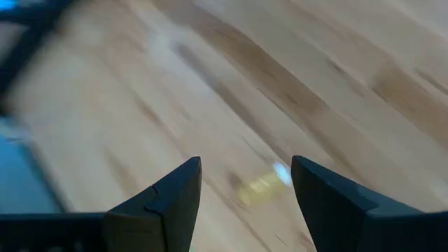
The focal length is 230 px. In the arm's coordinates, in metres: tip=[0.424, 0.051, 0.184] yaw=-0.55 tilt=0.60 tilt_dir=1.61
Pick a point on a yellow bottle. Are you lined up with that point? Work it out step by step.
Yellow bottle: pixel (262, 185)
Going straight down, the gripper lands at: (290, 159)
Offset right in the picture ≈ -0.035 m
Offset up in the picture ≈ -0.033 m
Picture right, in the arm's axes = (cos(yaw), sin(yaw)) = (cos(-0.55), sin(-0.55)) = (0.853, -0.523)
Picture up, in the arm's axes = (-sin(yaw), cos(yaw)) = (0.523, 0.853)
Move = offset right × picture right + offset up × picture up = -0.035 × (0.853, -0.523) + (-0.033) × (0.523, 0.853) = (-0.047, -0.010) m
Goal = tip + move = (0.424, 0.051) + (-0.047, -0.010) = (0.377, 0.041) m
Distance to move = √((-0.047)² + (-0.010)²) = 0.048 m
Lined up (within 0.02 m)? 0.048 ≥ 0.02, so no
